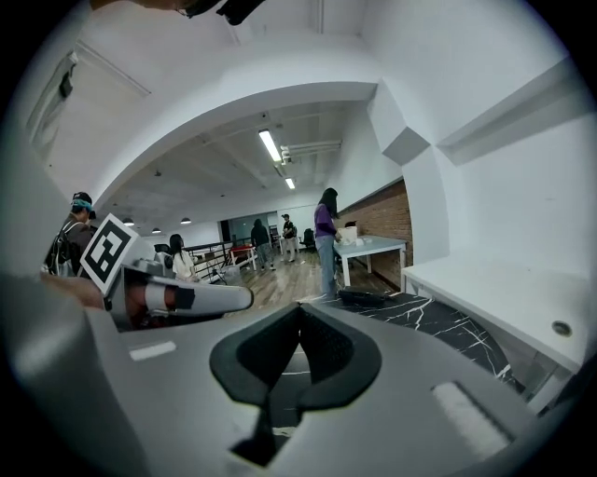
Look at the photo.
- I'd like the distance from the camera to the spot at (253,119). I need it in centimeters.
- Around 210.2 cm
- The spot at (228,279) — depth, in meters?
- Around 3.372 m
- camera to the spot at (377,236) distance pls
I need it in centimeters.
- Around 215.9 cm
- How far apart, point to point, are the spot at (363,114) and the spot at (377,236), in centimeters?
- Around 182.9 cm
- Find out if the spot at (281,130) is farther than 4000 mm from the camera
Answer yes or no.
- No
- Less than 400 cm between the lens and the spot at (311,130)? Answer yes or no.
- Yes
